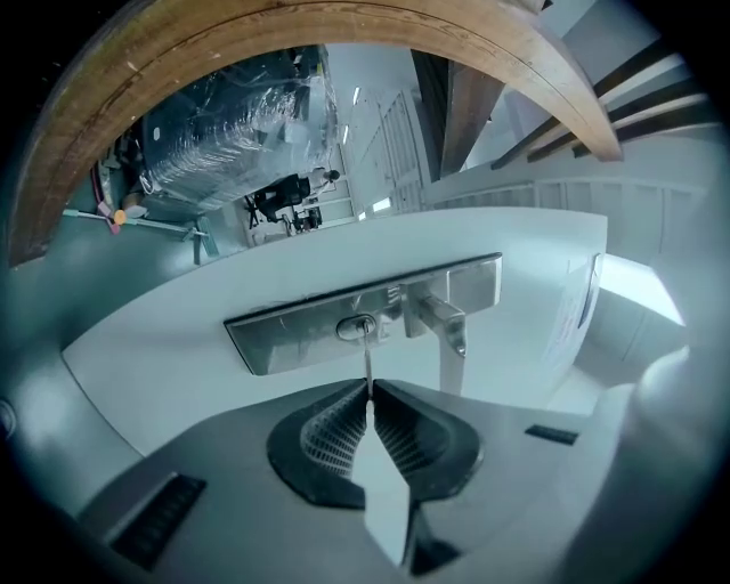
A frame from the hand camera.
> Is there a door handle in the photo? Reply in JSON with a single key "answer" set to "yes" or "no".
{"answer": "yes"}
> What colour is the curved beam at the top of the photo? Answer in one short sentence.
The curved beam is brown.
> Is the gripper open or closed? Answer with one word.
Closed
> Tell me the distance between the camera and the surface at (301, 359). (Unit: centimeters)
17.3 cm
> Estimate depth: the keyhole at (356, 330). (Unit: centimeters)
17.3 cm
> What's the distance to the surface at (357, 157) from the camera position, in centimeters?
358.8 cm
